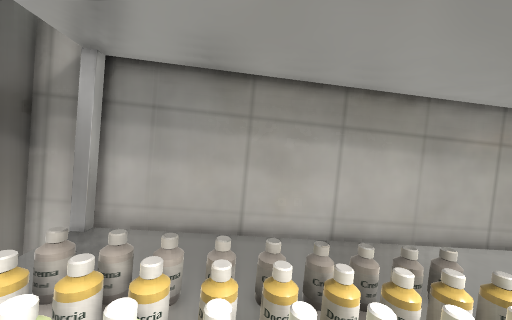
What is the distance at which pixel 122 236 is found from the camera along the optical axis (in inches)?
9.91

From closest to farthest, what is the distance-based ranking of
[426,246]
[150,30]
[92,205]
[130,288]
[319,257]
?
[130,288] → [319,257] → [150,30] → [92,205] → [426,246]

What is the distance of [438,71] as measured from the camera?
14.57 inches

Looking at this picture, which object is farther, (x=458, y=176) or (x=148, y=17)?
(x=458, y=176)

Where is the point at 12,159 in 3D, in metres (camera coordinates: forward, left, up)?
(0.405, 0.438, 0.001)

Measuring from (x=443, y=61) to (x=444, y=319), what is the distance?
342 millimetres

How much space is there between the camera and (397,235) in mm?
521

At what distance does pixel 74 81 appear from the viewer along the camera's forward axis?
439 mm

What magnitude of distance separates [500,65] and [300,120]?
1.017 ft

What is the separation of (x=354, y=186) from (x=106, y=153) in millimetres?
528

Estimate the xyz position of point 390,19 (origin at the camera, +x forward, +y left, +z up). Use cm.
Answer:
(24.9, -14.9, 15.6)

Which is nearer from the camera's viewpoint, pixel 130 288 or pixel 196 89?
pixel 130 288

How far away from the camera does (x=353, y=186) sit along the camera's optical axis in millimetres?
506

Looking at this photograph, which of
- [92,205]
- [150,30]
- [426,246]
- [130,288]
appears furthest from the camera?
[426,246]

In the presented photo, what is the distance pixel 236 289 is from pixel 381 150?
0.450m

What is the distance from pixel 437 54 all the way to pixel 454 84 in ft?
0.508

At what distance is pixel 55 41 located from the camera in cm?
43.3

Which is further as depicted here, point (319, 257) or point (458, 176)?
point (458, 176)

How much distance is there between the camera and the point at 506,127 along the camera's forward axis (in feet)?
1.763

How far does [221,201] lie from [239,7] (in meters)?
0.347

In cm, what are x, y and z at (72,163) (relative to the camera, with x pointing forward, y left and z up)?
(44.5, 36.3, -0.7)

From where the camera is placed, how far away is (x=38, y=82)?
433 mm

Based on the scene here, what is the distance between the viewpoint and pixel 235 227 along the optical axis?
48.3 centimetres
